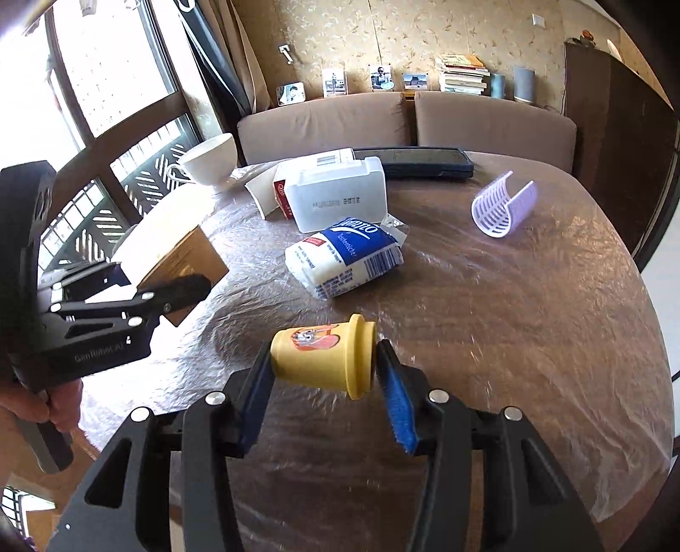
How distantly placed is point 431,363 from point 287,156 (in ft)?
4.730

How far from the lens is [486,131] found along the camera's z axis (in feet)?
3.057

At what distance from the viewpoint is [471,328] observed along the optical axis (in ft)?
0.463

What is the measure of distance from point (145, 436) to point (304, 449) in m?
0.088

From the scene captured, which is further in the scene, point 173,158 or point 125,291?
point 173,158

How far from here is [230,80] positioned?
1.003 m

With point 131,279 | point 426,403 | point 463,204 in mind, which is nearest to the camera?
point 426,403

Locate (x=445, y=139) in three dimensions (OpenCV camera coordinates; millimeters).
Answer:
(569, -722, 1042)

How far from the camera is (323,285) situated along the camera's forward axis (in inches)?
6.52

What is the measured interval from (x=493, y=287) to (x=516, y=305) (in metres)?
0.021

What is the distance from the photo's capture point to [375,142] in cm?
115.4

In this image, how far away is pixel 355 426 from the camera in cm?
12.2

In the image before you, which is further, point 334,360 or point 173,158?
point 173,158

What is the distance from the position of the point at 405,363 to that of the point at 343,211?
133 mm

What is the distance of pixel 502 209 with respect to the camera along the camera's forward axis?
164mm

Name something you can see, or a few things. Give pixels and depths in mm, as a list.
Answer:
- blue-white tissue pack (344, 263): 166 mm
- translucent white container (341, 200): 204 mm
- small yellow cup (325, 356): 102 mm
- plastic-covered round table (510, 318): 138 mm
- dark flat case (417, 161): 244 mm
- lilac slotted holder (503, 208): 164 mm

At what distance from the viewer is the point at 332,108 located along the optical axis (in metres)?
1.083

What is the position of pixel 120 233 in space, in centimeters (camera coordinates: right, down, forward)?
(-99.8, -25.7, 94.5)
